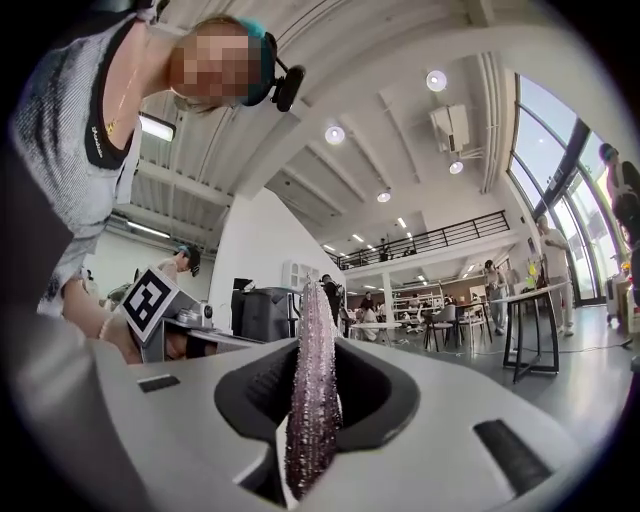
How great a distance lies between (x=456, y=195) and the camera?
448.5 centimetres

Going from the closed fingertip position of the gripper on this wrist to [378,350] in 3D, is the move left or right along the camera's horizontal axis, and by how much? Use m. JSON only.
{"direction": "right", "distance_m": 0.039}

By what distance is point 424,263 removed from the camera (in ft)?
15.936

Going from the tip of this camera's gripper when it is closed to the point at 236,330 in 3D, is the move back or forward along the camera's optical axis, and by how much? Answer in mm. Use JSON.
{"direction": "forward", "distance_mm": 1503}

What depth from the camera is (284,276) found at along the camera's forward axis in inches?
124.46

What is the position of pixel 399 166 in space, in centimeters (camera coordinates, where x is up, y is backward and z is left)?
(364.0, -499.1, -302.7)

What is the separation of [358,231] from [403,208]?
231.6 cm

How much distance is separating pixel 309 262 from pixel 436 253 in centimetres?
444.6

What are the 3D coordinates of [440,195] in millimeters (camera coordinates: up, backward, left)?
(2582, -4918, -4788)

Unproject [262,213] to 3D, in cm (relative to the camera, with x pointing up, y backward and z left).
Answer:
(98.6, -305.3, 129.3)

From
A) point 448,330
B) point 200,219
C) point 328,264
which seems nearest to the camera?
point 448,330

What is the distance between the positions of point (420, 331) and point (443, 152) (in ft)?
20.128

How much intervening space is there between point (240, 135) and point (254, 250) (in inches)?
75.78

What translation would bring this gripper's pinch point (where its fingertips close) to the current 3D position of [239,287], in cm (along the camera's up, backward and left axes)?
(-36.9, -194.2, 122.0)

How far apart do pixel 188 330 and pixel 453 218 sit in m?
7.020

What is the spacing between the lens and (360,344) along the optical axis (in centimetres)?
8.0

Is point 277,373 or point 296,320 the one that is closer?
point 277,373

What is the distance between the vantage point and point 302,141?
1.235 m

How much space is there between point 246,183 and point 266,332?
5.880 ft

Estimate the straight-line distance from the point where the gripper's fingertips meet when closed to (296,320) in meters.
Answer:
1.550

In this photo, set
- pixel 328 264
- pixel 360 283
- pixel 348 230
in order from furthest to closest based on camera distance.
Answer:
1. pixel 348 230
2. pixel 360 283
3. pixel 328 264

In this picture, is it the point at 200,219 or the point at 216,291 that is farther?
the point at 200,219

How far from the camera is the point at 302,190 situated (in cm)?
592.0

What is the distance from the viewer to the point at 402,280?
5.987 meters

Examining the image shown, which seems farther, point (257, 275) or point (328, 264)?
point (328, 264)

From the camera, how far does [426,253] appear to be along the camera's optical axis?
4.814 meters

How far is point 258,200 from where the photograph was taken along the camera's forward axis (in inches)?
118.21
